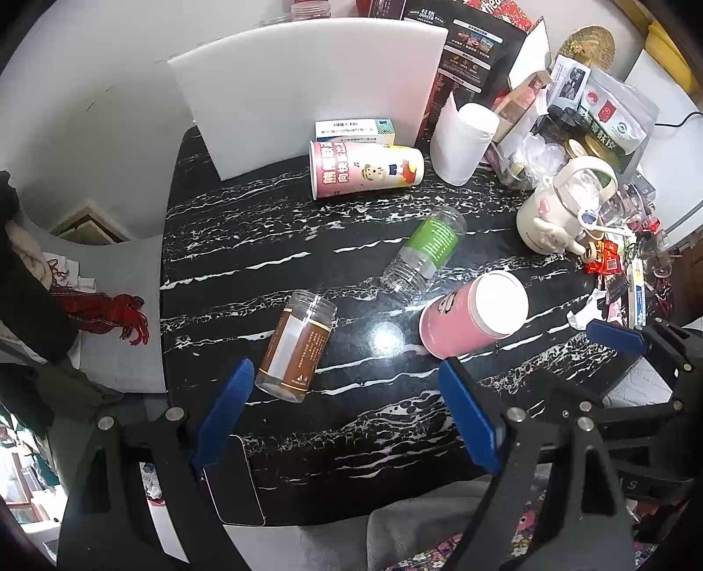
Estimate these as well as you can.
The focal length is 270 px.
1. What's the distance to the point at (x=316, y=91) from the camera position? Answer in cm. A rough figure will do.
31 cm
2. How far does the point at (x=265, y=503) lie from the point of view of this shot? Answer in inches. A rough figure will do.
10 in
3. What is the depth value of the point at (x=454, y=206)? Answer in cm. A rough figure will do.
40 cm
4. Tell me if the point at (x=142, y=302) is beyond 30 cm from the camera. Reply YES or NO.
YES
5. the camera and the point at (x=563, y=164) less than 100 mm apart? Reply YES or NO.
NO
